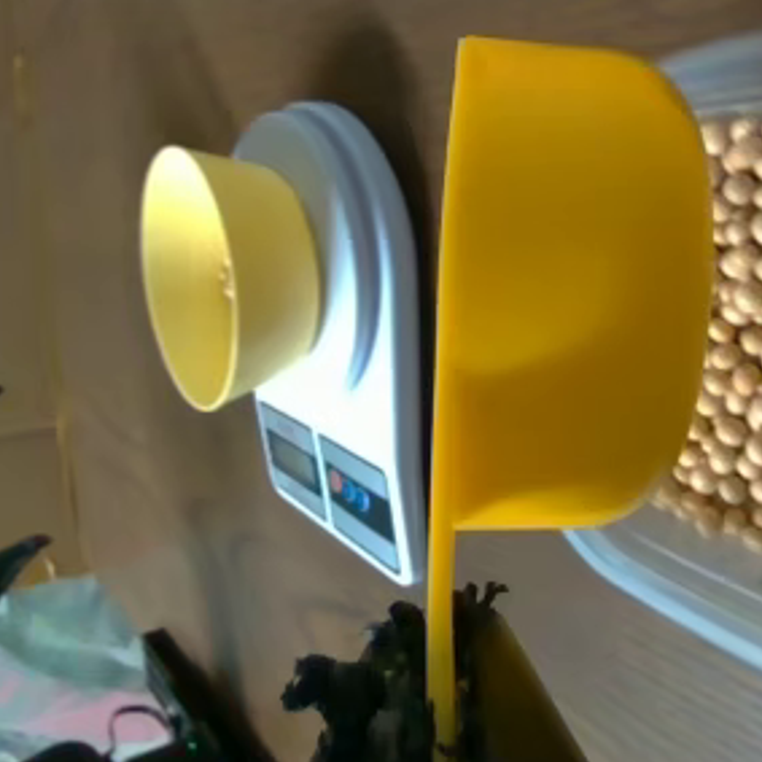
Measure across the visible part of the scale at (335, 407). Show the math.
Actual size ≈ 22.0 cm
Opposite edges: (317, 104), (352, 550)
Apparent size = √((352 - 317)² + (550 - 104)²) = 447 px
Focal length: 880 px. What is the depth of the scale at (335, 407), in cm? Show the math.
Depth = focal length · actual size / apparent size = 880 · 22.0 / 447 = 43.3 cm
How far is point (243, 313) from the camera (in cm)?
35.3
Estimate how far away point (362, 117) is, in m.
0.41
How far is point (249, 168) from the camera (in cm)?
38.5
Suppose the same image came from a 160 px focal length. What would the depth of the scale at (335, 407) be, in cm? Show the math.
Depth = focal length · actual size / apparent size = 160 · 22.0 / 447 = 7.9 cm
